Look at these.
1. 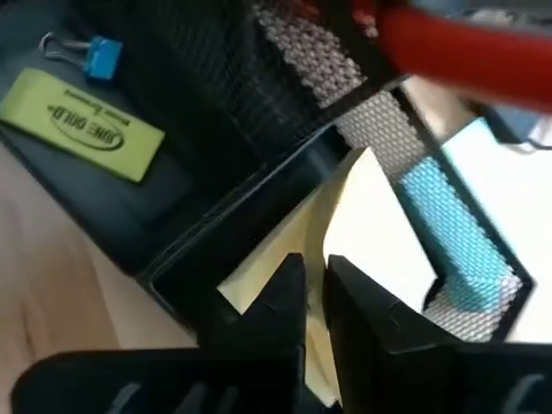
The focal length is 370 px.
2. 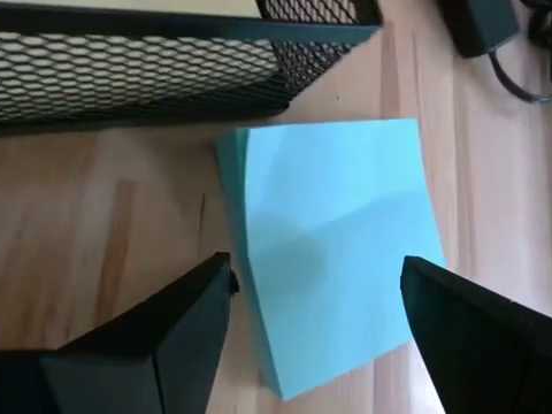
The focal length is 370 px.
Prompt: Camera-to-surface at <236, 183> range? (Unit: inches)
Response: Approximately 4.2 inches

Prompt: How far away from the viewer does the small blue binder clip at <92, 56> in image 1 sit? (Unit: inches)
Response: Approximately 5.2 inches

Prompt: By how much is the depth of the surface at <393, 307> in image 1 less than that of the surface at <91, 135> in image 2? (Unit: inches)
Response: 0.9 inches

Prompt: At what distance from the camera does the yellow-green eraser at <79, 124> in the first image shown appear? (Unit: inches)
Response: Approximately 5.0 inches

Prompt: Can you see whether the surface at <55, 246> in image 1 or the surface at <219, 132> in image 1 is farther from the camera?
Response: The surface at <219, 132> in image 1

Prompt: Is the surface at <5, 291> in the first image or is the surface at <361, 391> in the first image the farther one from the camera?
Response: The surface at <5, 291> in the first image

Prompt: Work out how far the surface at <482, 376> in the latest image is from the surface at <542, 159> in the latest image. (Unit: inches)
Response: Approximately 6.3 inches

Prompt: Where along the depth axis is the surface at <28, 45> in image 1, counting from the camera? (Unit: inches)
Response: Approximately 4.9 inches

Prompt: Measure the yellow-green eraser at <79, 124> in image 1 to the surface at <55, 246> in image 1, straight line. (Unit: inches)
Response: Approximately 1.6 inches

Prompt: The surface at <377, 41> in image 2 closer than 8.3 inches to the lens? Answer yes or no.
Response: Yes

